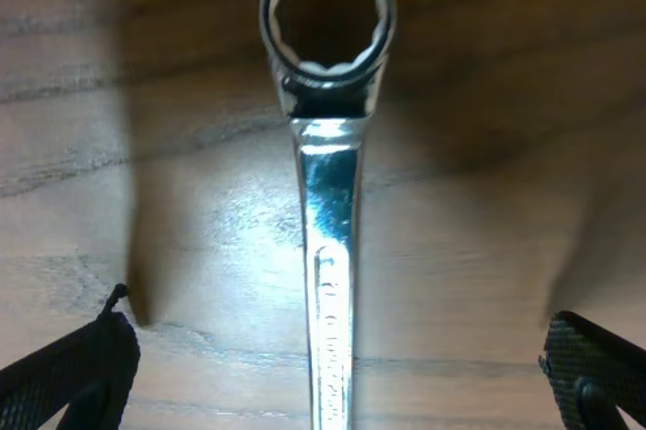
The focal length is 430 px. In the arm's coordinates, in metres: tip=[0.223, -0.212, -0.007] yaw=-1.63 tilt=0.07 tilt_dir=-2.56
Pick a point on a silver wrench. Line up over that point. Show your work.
Silver wrench: at (328, 94)
Where the gripper would land: (335, 347)
Offset right in the picture ≈ -0.001 m
Offset up in the picture ≈ 0.058 m
Picture right, in the arm's axes = (cos(yaw), sin(yaw)) = (cos(-1.63), sin(-1.63)) = (-0.059, -0.998)
Picture up, in the arm's axes = (-sin(yaw), cos(yaw)) = (0.998, -0.059)
Move = offset right · picture right + offset up · picture up = -0.001 · (-0.059, -0.998) + 0.058 · (0.998, -0.059) = (0.058, -0.002) m
Goal = tip + move = (0.223, -0.212) + (0.058, -0.002) = (0.281, -0.214) m
Distance to move = √(0.058² + (-0.002)²) = 0.058 m
Lined up before the move (within 0.02 m)? 0.058 ≥ 0.02, so no
